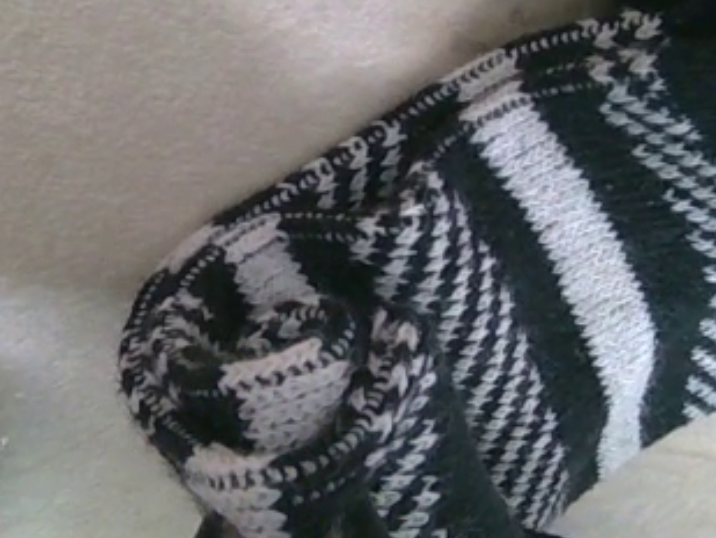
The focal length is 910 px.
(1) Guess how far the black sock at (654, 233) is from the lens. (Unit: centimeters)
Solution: 12.3 cm
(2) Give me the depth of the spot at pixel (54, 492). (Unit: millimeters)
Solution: 123 mm
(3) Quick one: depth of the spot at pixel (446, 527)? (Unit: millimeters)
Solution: 96 mm
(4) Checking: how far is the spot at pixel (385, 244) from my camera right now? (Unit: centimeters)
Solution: 10.5 cm
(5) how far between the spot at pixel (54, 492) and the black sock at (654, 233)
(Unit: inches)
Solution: 3.5 in
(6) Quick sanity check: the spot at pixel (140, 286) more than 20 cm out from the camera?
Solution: no
